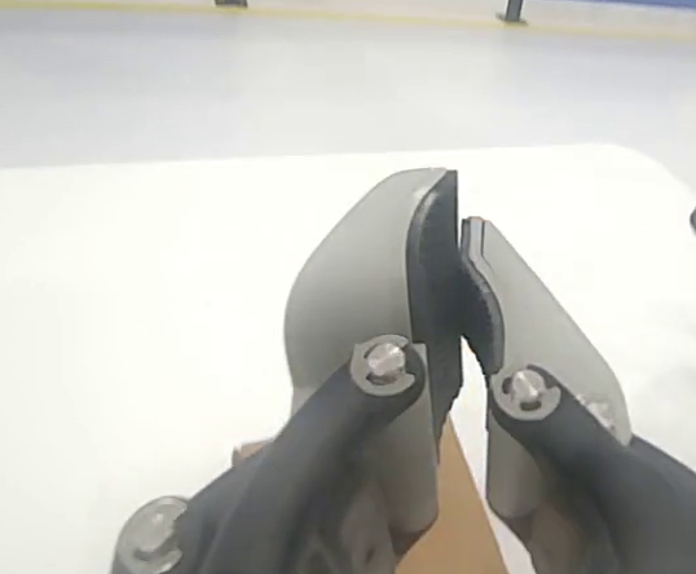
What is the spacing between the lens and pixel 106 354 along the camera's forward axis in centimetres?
38.0

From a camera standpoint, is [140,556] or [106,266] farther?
[106,266]

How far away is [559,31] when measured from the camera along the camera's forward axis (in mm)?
3253

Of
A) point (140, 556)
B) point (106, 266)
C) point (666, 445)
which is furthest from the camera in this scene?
point (106, 266)

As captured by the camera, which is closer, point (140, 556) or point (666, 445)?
point (140, 556)

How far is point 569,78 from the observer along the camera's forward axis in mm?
2671

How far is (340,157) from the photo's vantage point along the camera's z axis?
582 mm

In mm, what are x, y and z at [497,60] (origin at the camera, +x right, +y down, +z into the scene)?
(685, -1059, 2757)

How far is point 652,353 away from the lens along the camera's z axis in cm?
40.1

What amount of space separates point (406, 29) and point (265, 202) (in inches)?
108.90

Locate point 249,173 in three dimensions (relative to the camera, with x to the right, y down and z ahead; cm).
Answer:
(-8.3, -9.7, 54.5)

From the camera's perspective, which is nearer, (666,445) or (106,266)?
(666,445)

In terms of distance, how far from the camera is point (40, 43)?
7.821 feet

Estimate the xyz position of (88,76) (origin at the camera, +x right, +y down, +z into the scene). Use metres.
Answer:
(-0.869, -0.709, 2.197)

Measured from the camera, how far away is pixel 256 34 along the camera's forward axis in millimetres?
2677

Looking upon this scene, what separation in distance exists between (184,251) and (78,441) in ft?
0.519

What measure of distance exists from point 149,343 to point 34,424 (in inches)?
2.80

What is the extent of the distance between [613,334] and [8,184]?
1.509 ft

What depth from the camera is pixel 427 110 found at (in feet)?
7.323

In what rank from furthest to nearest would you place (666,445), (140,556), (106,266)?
1. (106,266)
2. (666,445)
3. (140,556)

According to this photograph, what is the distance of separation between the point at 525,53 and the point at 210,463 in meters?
2.966

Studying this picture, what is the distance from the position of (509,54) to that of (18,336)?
9.415 ft

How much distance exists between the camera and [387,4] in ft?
10.108
